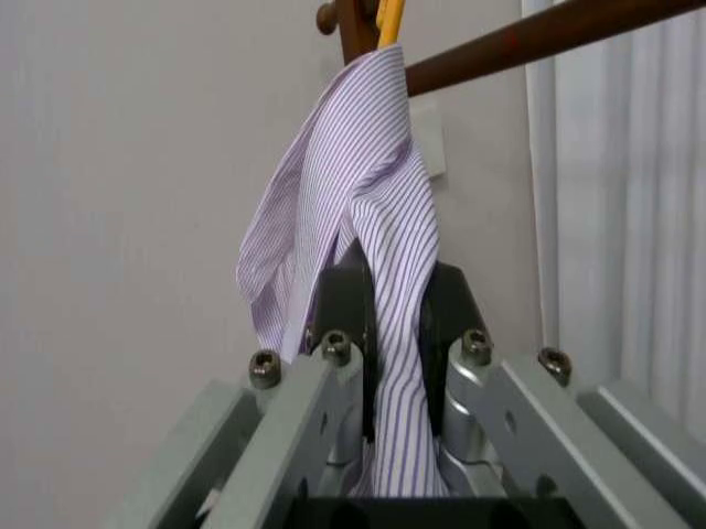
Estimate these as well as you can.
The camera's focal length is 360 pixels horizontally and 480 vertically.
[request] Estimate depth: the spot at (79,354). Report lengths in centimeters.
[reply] Looks like 43.0 cm.
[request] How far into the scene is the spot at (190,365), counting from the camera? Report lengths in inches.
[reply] That's 19.0 in.
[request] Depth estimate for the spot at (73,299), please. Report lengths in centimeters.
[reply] 42.3 cm or so.
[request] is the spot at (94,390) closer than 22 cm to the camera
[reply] No
